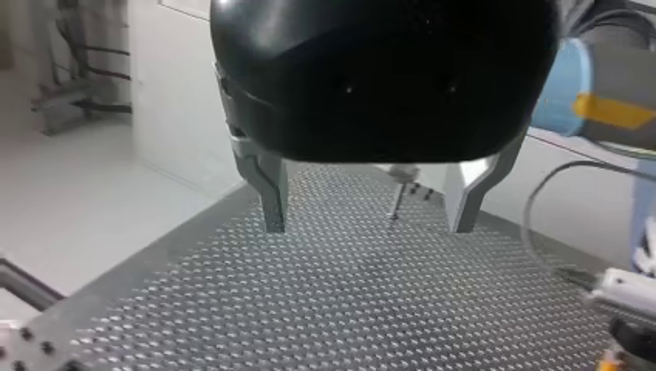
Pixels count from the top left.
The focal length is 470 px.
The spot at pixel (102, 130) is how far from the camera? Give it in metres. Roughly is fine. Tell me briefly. Estimated at 2.3 m.
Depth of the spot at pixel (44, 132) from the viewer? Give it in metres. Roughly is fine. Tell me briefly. Roughly 2.1 m from the viewpoint.
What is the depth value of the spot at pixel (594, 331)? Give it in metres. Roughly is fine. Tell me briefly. Approximately 0.7 m.
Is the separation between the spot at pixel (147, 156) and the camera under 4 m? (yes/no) Yes
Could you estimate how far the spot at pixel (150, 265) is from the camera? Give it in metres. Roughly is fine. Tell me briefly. Roughly 0.6 m from the viewpoint.
